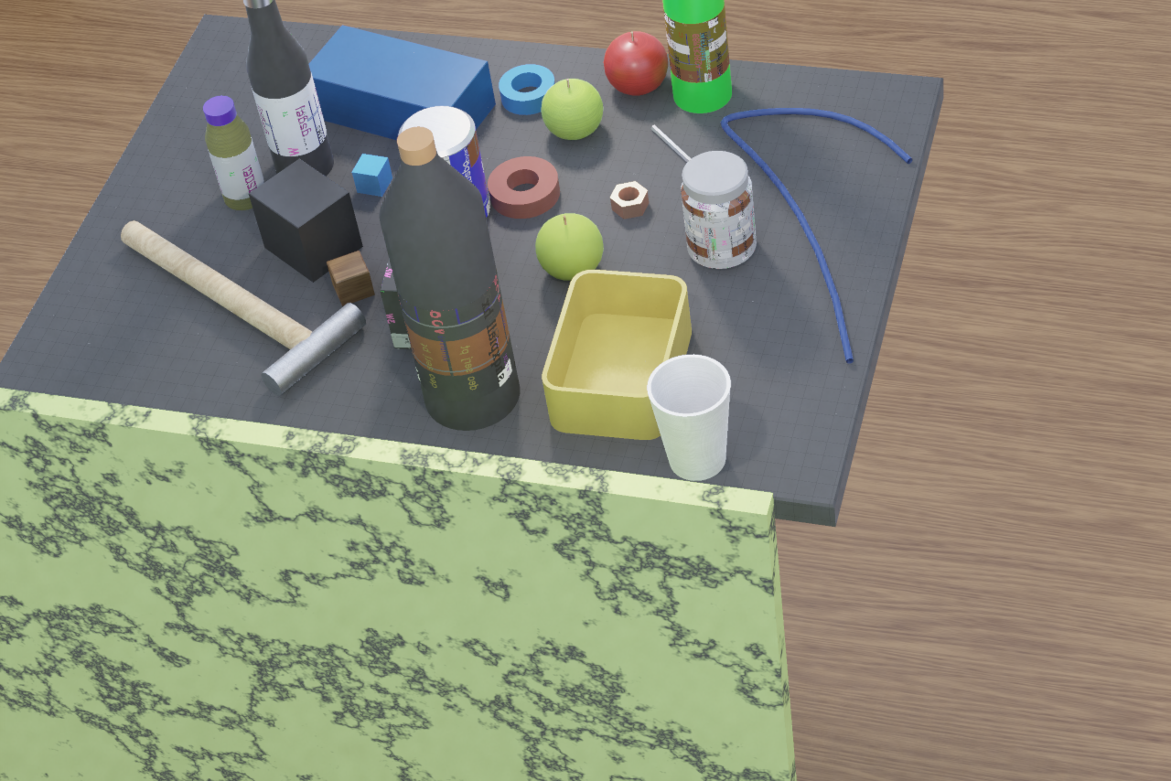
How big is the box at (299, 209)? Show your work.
True size ~ 9.8 cm
Edge pixels: (274, 175), (335, 258)
Apparent size = sqrt((335 - 274)**2 + (258 - 175)**2) = 103 px
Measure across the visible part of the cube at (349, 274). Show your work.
True size ~ 4.3 cm
Edge pixels: (343, 256), (358, 300)
Apparent size = sqrt((358 - 343)**2 + (300 - 256)**2) = 46 px
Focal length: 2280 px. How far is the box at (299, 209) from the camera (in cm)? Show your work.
Distance from the camera = focal length * true size / apparent size = 2280 * 9.8 / 103 = 216.9 cm
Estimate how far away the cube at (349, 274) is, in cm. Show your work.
Distance from the camera = focal length * true size / apparent size = 2280 * 4.3 / 46 = 213.1 cm
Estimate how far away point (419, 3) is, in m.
3.848
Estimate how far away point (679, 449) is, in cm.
194.5
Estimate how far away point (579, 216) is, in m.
2.141
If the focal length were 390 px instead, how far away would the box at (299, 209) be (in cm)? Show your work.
Distance from the camera = focal length * true size / apparent size = 390 * 9.8 / 103 = 37.1 cm
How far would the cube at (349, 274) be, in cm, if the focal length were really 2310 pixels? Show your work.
Distance from the camera = focal length * true size / apparent size = 2310 * 4.3 / 46 = 215.9 cm
